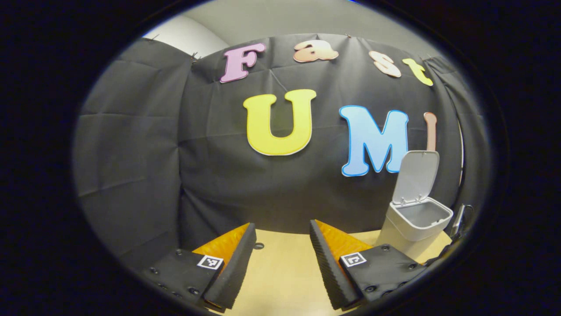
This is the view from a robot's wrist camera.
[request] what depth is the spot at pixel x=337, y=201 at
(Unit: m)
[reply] From the viewpoint of this photo, the spot at pixel x=337, y=201 is 0.578 m away.
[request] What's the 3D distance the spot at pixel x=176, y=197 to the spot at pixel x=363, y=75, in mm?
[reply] A string stretched from the spot at pixel x=176, y=197 to the spot at pixel x=363, y=75 would measure 1384 mm.
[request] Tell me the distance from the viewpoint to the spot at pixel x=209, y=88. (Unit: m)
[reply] Relative to the camera, the spot at pixel x=209, y=88 sits at a depth of 0.705 m.
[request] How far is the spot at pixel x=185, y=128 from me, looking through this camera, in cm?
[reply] The estimated depth of the spot at pixel x=185, y=128 from the camera is 74.4 cm.
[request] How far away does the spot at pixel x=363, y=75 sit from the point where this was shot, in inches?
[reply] From the viewpoint of this photo, the spot at pixel x=363, y=75 is 20.0 in away.
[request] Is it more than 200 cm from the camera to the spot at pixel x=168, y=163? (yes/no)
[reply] No
